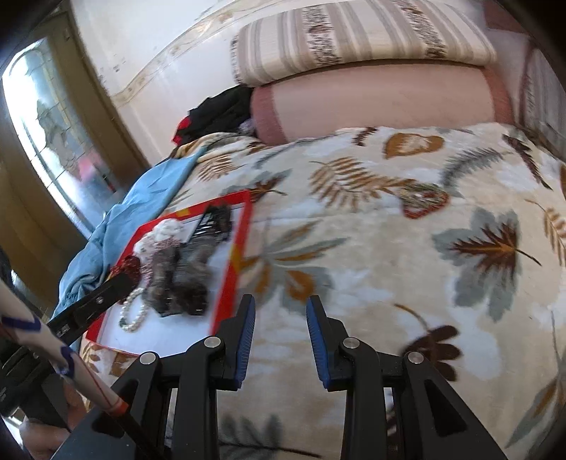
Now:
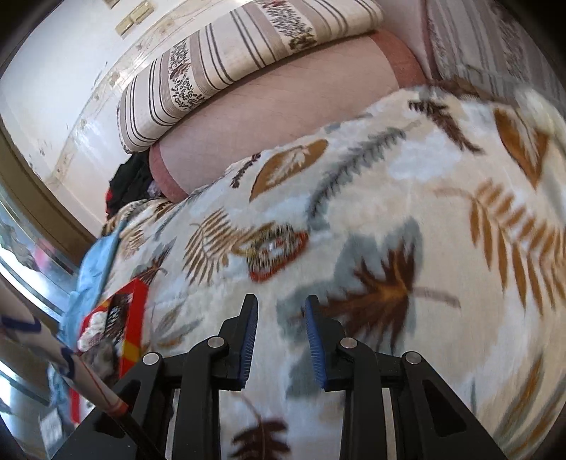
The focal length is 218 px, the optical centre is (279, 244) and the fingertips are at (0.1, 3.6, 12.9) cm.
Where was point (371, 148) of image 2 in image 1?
[481, 157]
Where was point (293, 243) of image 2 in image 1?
[441, 198]
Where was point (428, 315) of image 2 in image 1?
[526, 266]
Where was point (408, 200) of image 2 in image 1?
[510, 199]
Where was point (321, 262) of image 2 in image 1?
[462, 218]
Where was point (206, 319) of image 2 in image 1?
[354, 239]
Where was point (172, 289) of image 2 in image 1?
[300, 208]
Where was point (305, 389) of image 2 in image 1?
[467, 300]
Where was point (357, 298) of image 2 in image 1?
[488, 246]
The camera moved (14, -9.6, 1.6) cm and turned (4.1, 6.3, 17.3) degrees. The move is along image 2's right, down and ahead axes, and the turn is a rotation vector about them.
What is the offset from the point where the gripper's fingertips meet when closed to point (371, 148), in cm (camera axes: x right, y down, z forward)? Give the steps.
Same point in image 1: (481, 157)
Lens distortion: too large to triangulate
Estimated depth ≈ 26.9 cm
Right of the camera ≈ 13.2 cm
Down from the camera ≈ -13.8 cm
Offset = (right, down, depth) - fingertips = (13.2, -13.8, 26.9) - (0.1, 3.6, 12.9) = (13.1, -17.4, 14.0) cm
Is that point where the fingertips would close? no
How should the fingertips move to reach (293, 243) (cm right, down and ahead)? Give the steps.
Same point in image 1: (441, 198)
Lens distortion: too large to triangulate
Estimated depth ≈ 23.3 cm
Right of the camera = (x - centre x) × depth / focal length = (293 - 279) × 23.3 / 218 = 1.5 cm
Down from the camera = (y - centre y) × depth / focal length = (243 - 244) × 23.3 / 218 = -0.1 cm
Offset = (right, down, depth) - fingertips = (1.5, -0.1, 23.3) - (0.1, 3.6, 12.9) = (1.4, -3.7, 10.4) cm
Is that point where the fingertips would close? no
